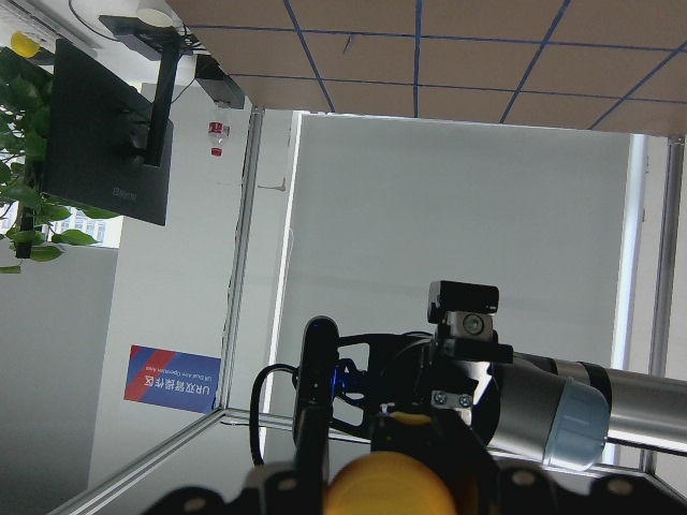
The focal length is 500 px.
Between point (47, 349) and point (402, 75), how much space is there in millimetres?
2591

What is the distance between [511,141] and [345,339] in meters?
2.374

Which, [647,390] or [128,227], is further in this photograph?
[128,227]

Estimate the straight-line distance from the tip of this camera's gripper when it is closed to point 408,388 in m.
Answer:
0.164

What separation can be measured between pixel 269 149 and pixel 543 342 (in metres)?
1.694

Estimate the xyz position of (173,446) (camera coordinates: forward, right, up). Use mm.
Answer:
(1200, -414, -456)

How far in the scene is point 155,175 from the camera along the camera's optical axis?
54.41 inches

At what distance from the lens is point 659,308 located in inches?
53.21

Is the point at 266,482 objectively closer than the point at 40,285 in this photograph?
Yes

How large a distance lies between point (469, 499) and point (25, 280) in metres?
3.281

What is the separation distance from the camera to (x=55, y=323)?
9.133 feet

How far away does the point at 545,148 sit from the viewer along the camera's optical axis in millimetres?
2467

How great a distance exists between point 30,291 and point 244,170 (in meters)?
2.060

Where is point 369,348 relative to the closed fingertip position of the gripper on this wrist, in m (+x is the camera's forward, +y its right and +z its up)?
(0.223, 0.007, -0.012)

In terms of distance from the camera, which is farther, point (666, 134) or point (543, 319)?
point (543, 319)

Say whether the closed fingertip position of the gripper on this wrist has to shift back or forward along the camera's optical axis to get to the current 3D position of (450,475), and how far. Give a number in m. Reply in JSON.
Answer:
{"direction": "back", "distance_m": 0.025}

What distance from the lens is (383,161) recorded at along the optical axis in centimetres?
257.1

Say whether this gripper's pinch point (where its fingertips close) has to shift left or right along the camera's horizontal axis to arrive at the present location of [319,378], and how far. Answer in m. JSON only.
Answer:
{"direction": "left", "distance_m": 0.029}

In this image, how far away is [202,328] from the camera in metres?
2.594

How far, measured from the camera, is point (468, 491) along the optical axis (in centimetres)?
11.9

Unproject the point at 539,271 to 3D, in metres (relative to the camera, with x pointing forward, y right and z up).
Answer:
(2.442, 0.947, -0.070)

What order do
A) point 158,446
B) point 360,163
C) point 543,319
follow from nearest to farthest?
point 158,446
point 543,319
point 360,163

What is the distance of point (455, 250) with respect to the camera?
8.210ft

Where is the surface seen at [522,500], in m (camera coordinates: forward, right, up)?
(0.104, 0.037, -0.051)

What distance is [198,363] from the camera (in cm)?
258.8

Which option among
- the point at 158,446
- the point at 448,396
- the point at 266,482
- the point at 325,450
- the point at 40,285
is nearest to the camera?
the point at 266,482

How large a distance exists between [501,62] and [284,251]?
173.6 cm
